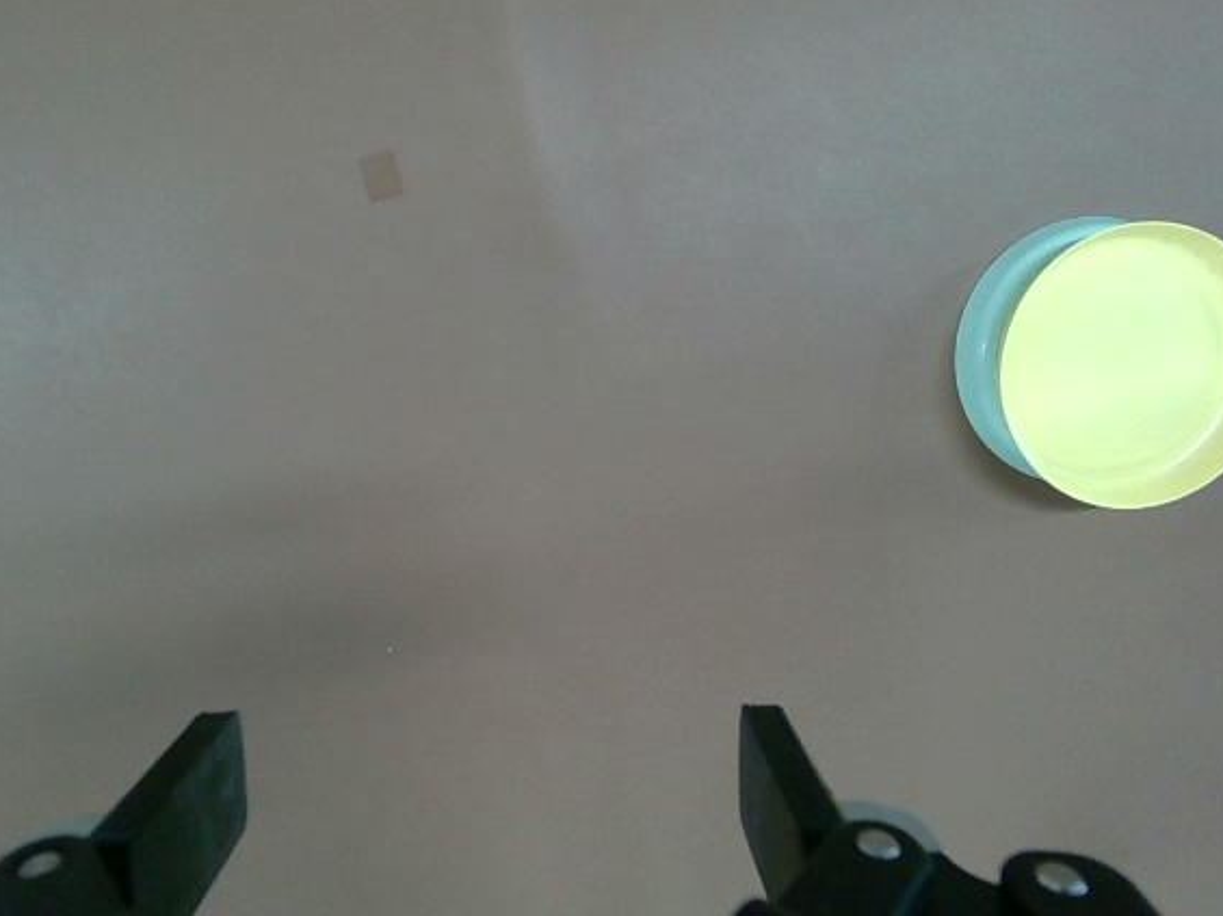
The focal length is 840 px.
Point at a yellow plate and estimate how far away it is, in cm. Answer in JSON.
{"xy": [1115, 364], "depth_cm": 55.4}
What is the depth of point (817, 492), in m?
0.576
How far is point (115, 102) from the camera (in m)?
0.531
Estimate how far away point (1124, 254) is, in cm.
54.0
